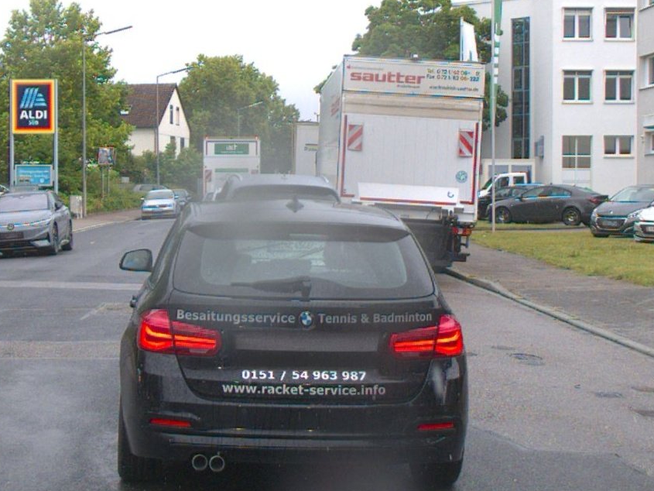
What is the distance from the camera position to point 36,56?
221ft

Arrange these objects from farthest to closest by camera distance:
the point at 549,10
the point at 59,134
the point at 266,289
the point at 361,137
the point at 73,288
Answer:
1. the point at 549,10
2. the point at 59,134
3. the point at 361,137
4. the point at 73,288
5. the point at 266,289

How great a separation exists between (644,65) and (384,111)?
42.3 m

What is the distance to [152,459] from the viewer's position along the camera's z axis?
556cm

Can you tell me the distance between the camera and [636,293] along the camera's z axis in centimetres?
1855

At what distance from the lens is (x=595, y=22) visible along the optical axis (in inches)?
2966

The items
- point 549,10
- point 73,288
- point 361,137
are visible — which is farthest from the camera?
point 549,10

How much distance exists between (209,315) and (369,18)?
74.2 m

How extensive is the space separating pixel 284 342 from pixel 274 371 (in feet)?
0.43

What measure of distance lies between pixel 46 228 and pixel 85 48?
41188 mm

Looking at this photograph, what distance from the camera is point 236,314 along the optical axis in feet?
18.4

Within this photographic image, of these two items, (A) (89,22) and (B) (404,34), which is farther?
(B) (404,34)

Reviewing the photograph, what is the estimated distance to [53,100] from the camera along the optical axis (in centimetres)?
5818

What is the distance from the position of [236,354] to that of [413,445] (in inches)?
35.4

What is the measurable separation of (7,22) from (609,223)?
1740 inches

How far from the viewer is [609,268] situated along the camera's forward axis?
874 inches

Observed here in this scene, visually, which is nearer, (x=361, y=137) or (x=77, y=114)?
(x=361, y=137)

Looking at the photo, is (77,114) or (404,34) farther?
(404,34)

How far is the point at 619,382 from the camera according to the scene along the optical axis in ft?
35.0

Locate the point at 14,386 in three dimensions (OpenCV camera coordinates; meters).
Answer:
(-2.38, 1.02, 9.45)

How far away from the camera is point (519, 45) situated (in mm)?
79766

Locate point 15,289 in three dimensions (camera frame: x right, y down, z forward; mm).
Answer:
(-4685, 629, 18598)

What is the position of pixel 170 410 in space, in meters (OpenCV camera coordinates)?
(-0.71, 0.71, 5.64)
